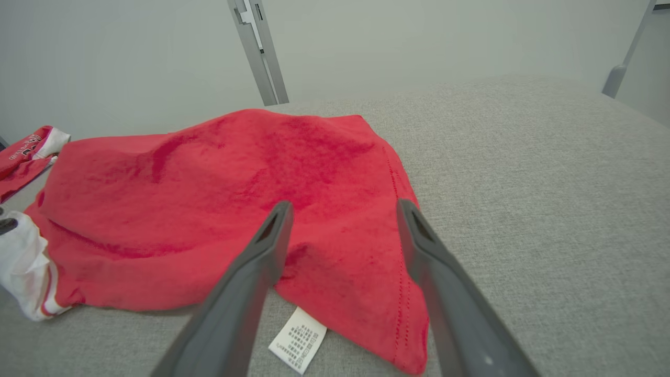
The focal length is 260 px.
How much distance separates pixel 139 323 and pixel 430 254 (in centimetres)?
20.6

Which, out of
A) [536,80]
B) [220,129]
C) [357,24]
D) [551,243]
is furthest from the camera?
[357,24]

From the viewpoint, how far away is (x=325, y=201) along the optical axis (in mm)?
213

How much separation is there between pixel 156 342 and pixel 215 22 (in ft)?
2.364

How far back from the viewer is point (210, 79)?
2.372 feet

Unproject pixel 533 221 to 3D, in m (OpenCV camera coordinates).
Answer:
(0.145, 0.024, 0.184)

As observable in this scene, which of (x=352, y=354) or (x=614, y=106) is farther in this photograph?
(x=614, y=106)

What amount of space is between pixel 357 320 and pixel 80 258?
8.86 inches

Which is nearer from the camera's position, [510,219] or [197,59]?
[510,219]

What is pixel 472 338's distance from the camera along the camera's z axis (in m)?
0.056

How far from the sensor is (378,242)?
0.164 metres

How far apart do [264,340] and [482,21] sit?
79.8 cm

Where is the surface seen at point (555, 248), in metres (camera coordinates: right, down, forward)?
(0.147, 0.040, 0.167)

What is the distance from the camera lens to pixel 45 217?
8.34 inches

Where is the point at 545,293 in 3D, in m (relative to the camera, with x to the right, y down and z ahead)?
(0.126, 0.063, 0.149)

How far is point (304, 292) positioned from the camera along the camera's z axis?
157 millimetres

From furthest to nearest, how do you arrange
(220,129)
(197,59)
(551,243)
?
(197,59)
(220,129)
(551,243)

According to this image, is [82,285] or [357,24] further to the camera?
[357,24]

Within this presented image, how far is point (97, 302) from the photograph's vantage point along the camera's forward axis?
0.181 m

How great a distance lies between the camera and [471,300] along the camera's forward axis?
6.4 cm

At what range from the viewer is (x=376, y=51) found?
670mm

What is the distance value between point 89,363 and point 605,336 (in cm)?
31.4

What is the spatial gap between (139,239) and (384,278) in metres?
0.194
